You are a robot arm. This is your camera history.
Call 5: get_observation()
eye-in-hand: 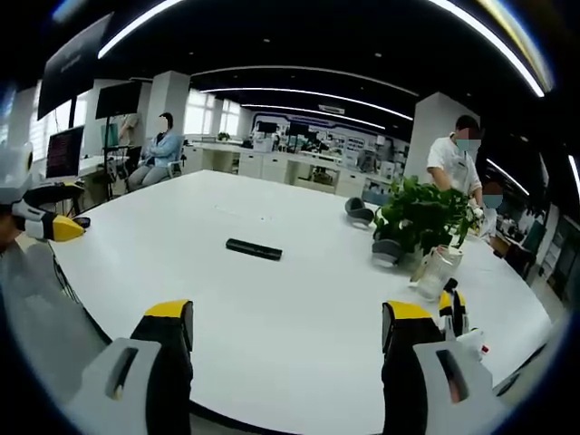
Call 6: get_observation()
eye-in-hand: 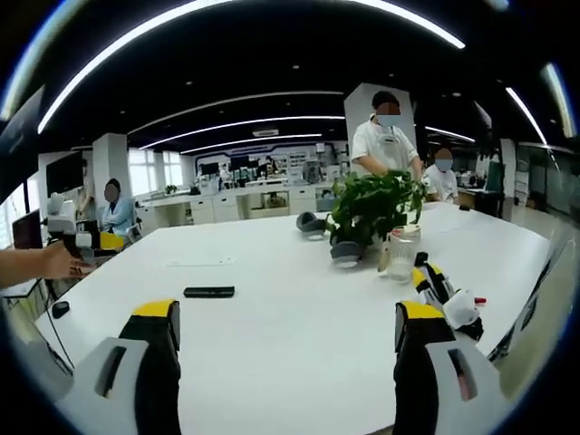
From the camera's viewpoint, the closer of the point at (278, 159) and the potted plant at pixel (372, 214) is the potted plant at pixel (372, 214).
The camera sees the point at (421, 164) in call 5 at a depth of 2.029 metres.
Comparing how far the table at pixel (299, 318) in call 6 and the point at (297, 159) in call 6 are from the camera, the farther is the point at (297, 159) in call 6.
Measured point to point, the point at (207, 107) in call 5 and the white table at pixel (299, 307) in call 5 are 5.287 metres apart.
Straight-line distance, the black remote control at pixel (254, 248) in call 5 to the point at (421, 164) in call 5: 2.547 metres.
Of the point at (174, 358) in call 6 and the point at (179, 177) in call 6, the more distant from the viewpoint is the point at (179, 177) in call 6.
